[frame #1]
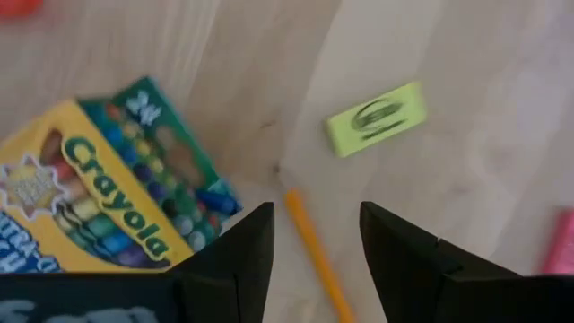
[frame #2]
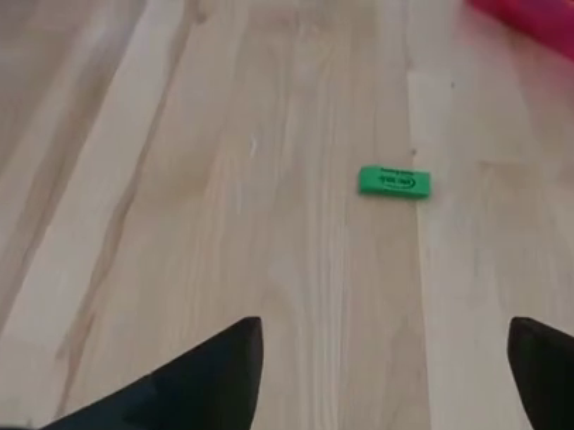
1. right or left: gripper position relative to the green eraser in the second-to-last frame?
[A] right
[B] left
B
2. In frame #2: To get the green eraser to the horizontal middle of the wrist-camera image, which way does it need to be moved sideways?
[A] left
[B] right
A
